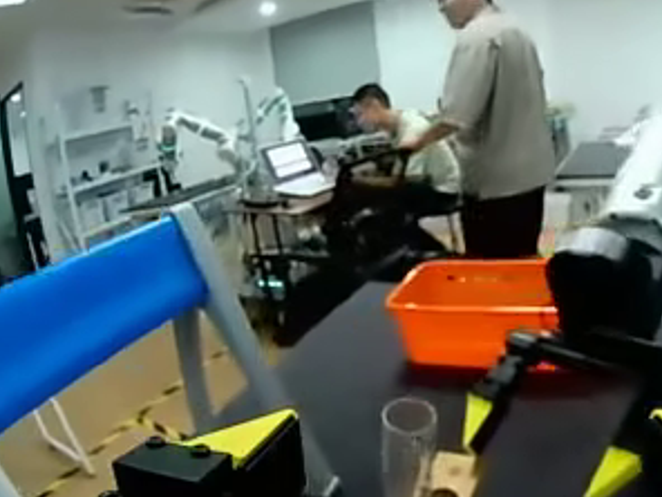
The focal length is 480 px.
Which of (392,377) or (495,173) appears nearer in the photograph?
(392,377)

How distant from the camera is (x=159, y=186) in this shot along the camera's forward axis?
489.2 cm

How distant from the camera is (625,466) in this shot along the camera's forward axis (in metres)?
0.21

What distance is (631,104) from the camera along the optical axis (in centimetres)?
412.0

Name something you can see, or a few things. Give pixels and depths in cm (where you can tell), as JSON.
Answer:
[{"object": "orange bin", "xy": [481, 310], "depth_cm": 50.7}, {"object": "clear test tube", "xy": [408, 486]}]

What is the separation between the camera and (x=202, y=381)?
0.44 metres

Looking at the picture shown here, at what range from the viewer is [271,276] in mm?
2853

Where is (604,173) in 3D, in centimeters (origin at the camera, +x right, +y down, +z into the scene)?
(102.7, -29.3, 157.5)

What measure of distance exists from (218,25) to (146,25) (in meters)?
0.97

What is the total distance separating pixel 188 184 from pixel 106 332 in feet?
17.25

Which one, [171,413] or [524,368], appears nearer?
[524,368]

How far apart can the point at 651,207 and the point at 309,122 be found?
19.508 ft

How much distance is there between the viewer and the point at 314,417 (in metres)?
0.53

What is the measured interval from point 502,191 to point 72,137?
4.08 metres

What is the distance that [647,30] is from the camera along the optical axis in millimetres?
3782

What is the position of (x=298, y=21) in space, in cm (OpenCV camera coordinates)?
(-57.5, -291.4, 573.7)

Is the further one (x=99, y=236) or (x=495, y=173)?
(x=99, y=236)

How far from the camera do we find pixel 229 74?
5680mm
